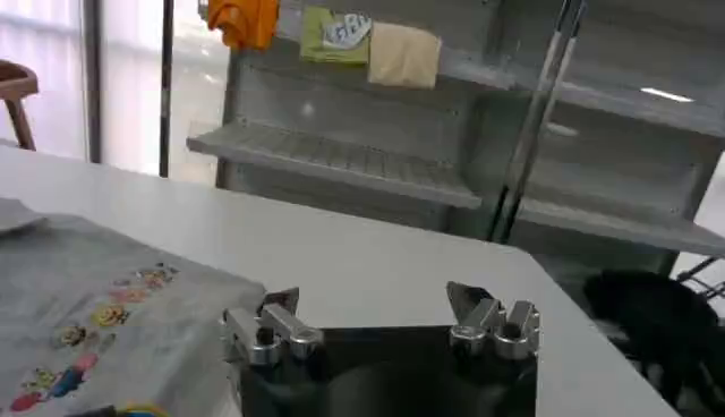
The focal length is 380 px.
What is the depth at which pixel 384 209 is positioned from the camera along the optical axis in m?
1.519

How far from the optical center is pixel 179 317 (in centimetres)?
30.1

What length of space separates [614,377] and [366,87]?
1.248m

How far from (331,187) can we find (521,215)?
0.716 m

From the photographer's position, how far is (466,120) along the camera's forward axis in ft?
4.679

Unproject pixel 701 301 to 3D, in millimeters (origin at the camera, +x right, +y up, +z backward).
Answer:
(1066, -274, -1182)

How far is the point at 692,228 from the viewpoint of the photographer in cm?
141.9

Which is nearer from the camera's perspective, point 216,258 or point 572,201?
point 216,258

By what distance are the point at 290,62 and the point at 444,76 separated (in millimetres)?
620

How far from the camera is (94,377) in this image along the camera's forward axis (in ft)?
0.780

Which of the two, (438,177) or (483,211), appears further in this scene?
(438,177)

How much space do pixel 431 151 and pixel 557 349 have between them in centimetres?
116.4

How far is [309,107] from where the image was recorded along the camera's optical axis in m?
1.434

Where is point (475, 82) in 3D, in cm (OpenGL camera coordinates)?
(31.2, 38.4, -107.7)

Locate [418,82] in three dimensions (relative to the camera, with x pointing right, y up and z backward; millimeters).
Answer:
(144, 371, -1043)

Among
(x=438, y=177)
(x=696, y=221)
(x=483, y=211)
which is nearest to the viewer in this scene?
(x=483, y=211)

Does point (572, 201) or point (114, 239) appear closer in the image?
point (114, 239)

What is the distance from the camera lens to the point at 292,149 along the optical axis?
1232 mm

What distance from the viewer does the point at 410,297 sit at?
41.4cm

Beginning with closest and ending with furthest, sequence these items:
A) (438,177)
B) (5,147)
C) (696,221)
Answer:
1. (5,147)
2. (438,177)
3. (696,221)

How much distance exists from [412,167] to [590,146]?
71.7 cm

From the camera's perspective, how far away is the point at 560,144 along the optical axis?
4.687ft

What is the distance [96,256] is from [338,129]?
3.857 ft
